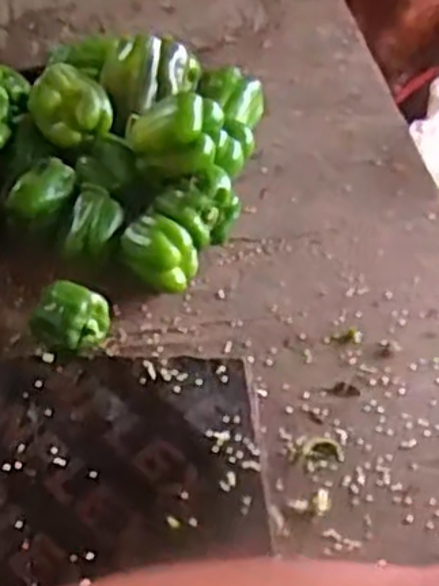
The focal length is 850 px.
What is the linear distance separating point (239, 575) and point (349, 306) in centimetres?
51.2

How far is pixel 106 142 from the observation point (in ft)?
2.663

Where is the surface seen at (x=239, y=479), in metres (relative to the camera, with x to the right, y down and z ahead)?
(0.016, 0.142, 0.638)

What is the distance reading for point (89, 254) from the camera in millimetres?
755

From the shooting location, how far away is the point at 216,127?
30.42 inches

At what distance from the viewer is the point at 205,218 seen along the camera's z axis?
2.519 feet

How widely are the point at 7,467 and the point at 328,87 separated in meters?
0.569

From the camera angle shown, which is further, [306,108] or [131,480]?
[306,108]

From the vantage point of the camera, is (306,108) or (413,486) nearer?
(413,486)

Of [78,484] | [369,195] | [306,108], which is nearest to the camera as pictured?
[78,484]

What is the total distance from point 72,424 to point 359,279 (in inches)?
11.60

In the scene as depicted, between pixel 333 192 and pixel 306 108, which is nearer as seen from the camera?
pixel 333 192

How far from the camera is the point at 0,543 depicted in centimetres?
59.1

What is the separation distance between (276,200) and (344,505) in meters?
0.329

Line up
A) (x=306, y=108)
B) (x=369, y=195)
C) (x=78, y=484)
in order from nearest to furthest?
1. (x=78, y=484)
2. (x=369, y=195)
3. (x=306, y=108)

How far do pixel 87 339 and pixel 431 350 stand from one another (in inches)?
11.37

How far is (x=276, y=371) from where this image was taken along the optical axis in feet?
2.350

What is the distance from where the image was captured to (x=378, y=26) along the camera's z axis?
4.104 feet

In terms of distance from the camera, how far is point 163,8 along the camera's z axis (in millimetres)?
1046

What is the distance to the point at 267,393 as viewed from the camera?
697mm

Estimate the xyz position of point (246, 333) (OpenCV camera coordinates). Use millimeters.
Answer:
(23, 36, 746)

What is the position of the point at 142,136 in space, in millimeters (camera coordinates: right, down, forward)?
(-68, -134, 757)

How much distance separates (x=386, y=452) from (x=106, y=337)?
25.1 cm
